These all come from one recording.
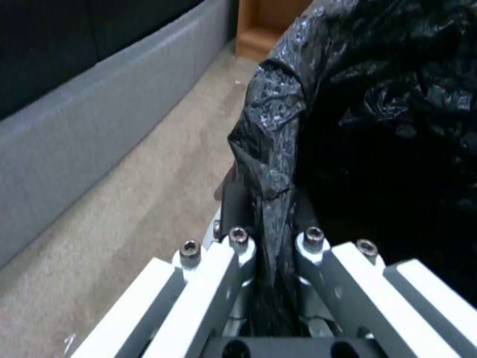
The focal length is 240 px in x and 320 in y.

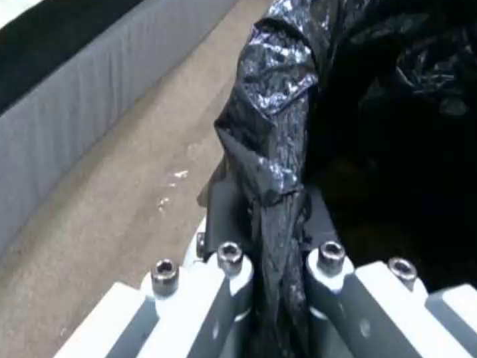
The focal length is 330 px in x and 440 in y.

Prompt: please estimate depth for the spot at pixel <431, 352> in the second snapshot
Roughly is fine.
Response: Approx. 0.06 meters

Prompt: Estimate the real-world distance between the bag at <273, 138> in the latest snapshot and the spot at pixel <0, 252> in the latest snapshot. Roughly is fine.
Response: Approx. 0.57 meters

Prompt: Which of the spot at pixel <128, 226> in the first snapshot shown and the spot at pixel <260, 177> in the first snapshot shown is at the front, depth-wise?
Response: The spot at pixel <260, 177> in the first snapshot shown

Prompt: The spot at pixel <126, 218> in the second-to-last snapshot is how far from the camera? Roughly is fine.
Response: Approx. 0.52 meters

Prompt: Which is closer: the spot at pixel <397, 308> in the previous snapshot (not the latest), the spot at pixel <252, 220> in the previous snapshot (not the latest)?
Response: The spot at pixel <397, 308> in the previous snapshot (not the latest)

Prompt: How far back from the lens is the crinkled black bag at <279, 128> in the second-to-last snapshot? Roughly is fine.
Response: Approx. 0.11 meters

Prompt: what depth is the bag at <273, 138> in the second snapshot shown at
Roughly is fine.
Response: Approx. 0.10 meters

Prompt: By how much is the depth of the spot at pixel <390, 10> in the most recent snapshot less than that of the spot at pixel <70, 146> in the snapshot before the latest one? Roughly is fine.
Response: 0.32 meters

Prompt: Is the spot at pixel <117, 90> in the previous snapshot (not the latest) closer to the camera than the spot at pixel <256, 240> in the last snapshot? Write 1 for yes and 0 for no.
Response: 0

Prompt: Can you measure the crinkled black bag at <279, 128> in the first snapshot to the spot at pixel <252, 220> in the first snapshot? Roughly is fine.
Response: Approx. 0.03 meters

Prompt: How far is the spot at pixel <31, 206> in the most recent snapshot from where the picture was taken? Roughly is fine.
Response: Approx. 0.56 meters

